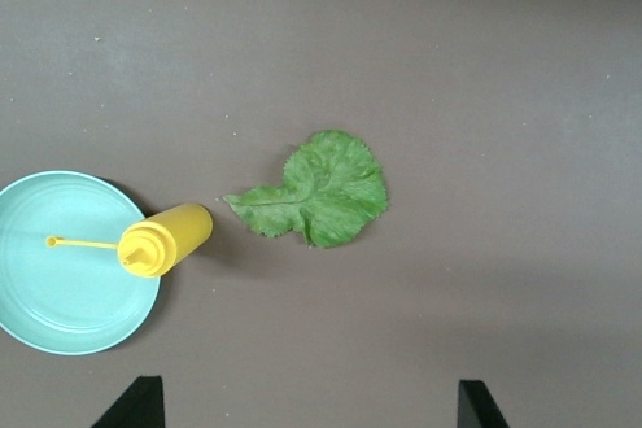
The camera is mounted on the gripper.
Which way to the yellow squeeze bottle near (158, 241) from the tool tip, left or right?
For the yellow squeeze bottle near (158, 241), it's left.

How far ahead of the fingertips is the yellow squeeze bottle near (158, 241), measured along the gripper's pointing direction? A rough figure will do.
About 25cm along the axis.

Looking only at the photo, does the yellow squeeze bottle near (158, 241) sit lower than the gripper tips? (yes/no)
No.

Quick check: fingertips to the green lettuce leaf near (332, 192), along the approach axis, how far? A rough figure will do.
Close to 38cm.

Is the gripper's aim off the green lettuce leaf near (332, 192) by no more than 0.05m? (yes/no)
Yes.

